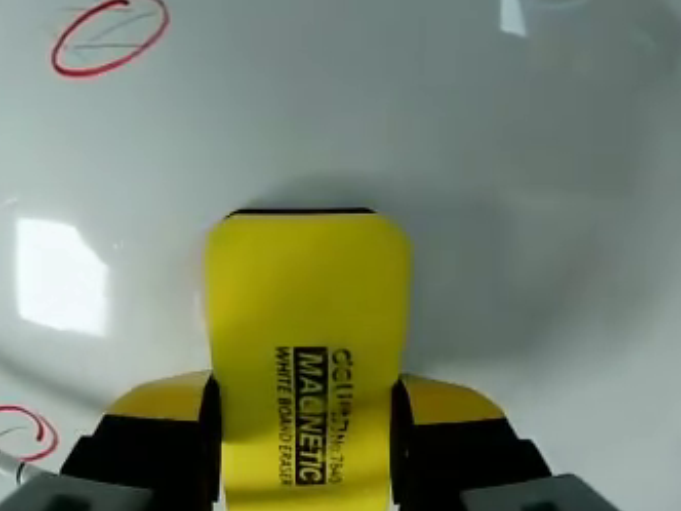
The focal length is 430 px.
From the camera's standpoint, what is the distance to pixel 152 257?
0.401 feet

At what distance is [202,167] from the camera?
0.119 m

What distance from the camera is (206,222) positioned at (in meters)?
0.122

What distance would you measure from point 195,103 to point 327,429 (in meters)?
0.097

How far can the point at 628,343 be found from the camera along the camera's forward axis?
0.501 feet

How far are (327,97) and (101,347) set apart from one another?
10.8cm

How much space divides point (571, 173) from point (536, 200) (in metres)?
0.018

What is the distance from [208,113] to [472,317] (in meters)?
0.105

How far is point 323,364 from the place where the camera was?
100 mm

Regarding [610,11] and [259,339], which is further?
[610,11]

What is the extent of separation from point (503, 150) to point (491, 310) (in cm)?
5.3

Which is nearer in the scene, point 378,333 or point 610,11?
point 378,333

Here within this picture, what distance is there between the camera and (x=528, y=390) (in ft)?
0.487

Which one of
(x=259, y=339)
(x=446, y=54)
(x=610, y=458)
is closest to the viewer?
(x=259, y=339)

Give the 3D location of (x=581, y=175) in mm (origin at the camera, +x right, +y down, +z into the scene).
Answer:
(86, -25, 135)

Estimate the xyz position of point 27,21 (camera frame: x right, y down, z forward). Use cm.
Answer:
(-10.5, -7.5, 10.1)

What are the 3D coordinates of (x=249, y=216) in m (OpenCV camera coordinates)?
(-0.021, -0.009, 0.100)

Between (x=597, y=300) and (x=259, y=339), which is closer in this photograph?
(x=259, y=339)

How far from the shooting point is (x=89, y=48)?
10.7 cm

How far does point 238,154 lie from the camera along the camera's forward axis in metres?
0.120

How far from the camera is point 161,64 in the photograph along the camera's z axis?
11.2 centimetres

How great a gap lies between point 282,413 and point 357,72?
0.316ft

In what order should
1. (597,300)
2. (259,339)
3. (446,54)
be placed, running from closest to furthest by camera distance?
(259,339), (446,54), (597,300)
